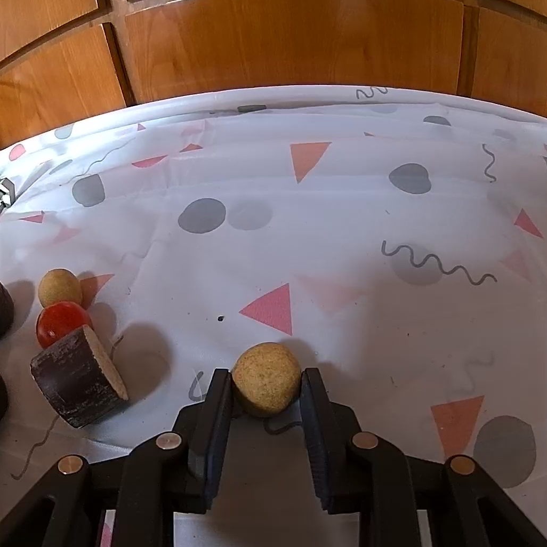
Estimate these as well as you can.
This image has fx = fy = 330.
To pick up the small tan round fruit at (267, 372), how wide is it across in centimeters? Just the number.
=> 2.4
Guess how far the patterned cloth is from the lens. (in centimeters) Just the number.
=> 14.8
